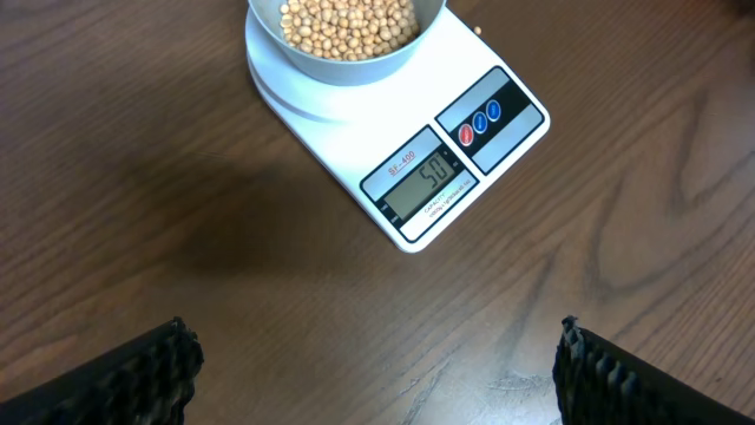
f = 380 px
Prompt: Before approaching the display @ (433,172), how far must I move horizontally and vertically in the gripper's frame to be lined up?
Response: 3.7 cm to the right; 2.1 cm down

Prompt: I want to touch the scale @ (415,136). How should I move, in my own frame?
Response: 2.5 cm to the right; 0.2 cm up; 19.5 cm forward

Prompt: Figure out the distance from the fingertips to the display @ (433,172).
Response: about 18.7 cm

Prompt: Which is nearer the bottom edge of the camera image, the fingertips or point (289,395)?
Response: point (289,395)

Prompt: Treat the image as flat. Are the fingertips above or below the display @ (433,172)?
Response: below

